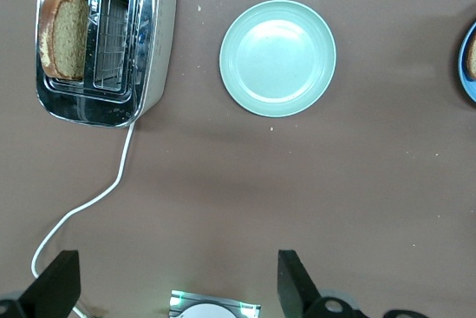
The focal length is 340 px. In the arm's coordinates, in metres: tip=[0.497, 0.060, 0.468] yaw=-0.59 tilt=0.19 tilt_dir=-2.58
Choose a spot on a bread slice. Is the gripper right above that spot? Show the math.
Bread slice: pixel (64, 12)
Where the gripper would land: (215, 95)
Error right in the picture ≈ -0.173 m
Error up in the picture ≈ 0.136 m
Picture right, in the arm's axes = (cos(yaw), sin(yaw)) = (cos(-0.59), sin(-0.59)) = (0.831, -0.556)
Picture up, in the arm's axes = (-sin(yaw), cos(yaw)) = (0.556, 0.831)
Move = error right × picture right + error up × picture up = -0.173 × (0.831, -0.556) + 0.136 × (0.556, 0.831) = (-0.068, 0.209) m
New position = tip + move = (0.497, 0.060) + (-0.068, 0.209) = (0.429, 0.269) m
Length of the move = √((-0.068)² + 0.209²) = 0.220 m
Lined up (within 0.02 m)? 0.220 ≥ 0.02, so no
